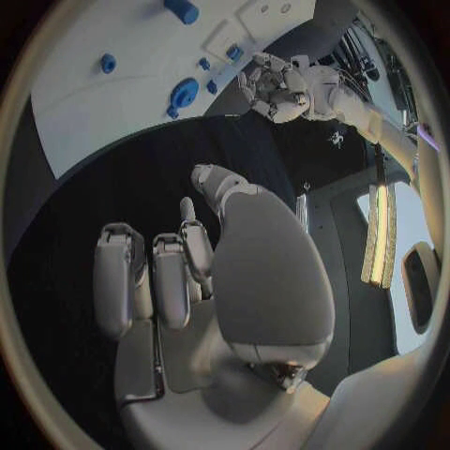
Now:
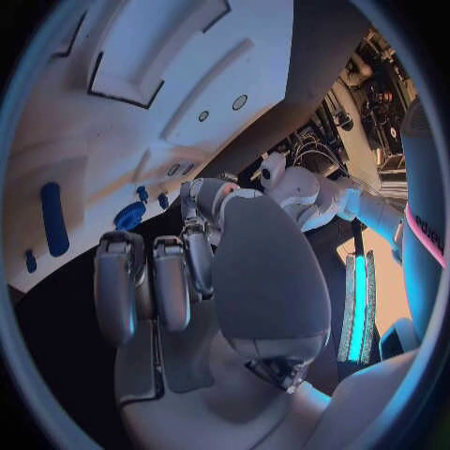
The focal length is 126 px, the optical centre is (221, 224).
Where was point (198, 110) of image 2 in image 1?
[262, 3]
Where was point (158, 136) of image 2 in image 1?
[234, 12]
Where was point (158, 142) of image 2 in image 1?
[232, 17]
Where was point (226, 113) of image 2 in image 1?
[277, 13]
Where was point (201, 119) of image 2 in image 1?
[262, 10]
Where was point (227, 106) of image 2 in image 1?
[278, 8]
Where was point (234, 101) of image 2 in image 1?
[282, 6]
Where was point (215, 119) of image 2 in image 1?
[270, 14]
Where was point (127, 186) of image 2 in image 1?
[196, 51]
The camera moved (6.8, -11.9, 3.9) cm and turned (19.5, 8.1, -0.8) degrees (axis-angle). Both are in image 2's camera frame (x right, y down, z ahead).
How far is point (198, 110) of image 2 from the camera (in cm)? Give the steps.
Match in image 1: (262, 3)
Lens distortion: too large to triangulate
Depth by eye ≈ 10.0 cm
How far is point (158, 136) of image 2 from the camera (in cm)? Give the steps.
Match in image 1: (234, 12)
Lens distortion: too large to triangulate
Depth by eye ≈ 10.6 cm
